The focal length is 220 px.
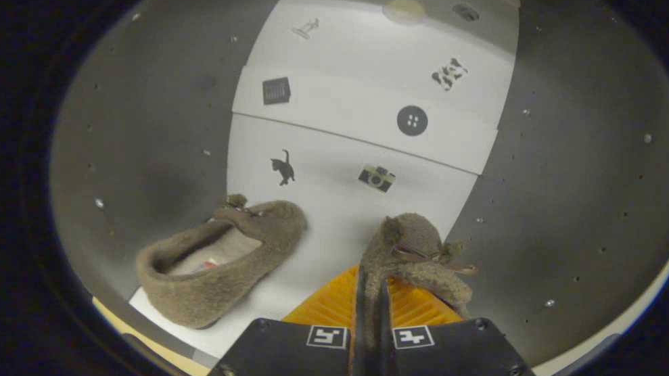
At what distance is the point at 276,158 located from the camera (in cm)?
28.2

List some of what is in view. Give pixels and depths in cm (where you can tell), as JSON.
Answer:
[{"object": "cat", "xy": [282, 168], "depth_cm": 28.6}, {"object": "grey shoe cabinet", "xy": [559, 158], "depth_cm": 11.1}, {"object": "white sheet", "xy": [336, 205], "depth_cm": 29.7}, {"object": "fuzzy brown slipper", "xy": [413, 243]}, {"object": "button", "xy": [412, 120], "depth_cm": 24.1}]

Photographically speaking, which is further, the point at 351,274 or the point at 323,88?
the point at 323,88

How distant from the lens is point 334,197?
293 mm

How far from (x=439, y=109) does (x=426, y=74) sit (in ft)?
0.176

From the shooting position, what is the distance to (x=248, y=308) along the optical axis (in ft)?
0.567

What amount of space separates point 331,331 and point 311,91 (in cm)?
26.4

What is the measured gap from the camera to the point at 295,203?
303 mm

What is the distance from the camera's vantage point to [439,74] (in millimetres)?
213

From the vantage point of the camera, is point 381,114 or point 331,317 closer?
point 331,317

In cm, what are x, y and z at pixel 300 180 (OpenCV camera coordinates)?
(-4.5, -1.1, 29.0)

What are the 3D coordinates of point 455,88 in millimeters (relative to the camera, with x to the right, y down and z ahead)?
(142, -143, 216)

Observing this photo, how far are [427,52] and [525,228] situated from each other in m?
0.253

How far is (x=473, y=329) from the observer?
53 millimetres

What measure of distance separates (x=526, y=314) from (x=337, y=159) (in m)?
0.278

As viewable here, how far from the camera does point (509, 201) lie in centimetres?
17.7

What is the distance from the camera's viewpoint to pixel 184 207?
21.9 cm
